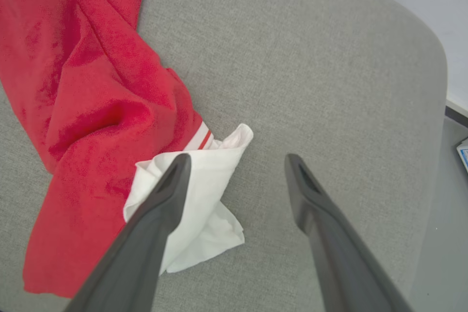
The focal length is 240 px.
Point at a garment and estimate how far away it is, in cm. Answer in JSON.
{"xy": [90, 101], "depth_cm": 16.9}
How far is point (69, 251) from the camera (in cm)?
17.1
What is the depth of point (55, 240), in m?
0.169
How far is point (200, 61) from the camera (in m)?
0.236
